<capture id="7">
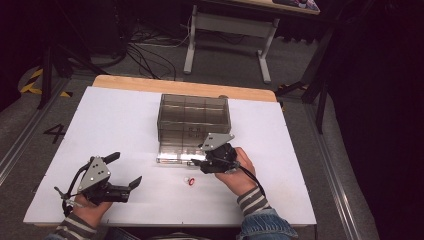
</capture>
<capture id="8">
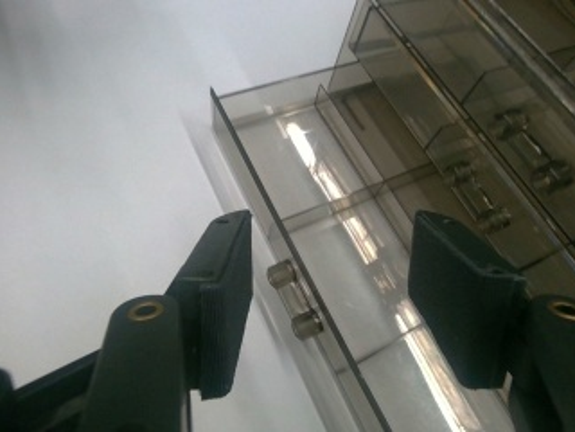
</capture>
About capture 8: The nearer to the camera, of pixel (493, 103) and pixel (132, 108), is pixel (493, 103).
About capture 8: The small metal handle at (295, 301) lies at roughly 171 mm from the camera.
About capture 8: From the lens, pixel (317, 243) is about 205 mm away.
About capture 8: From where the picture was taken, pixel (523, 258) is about 163 mm away.
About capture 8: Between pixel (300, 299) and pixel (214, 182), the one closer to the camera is pixel (300, 299).
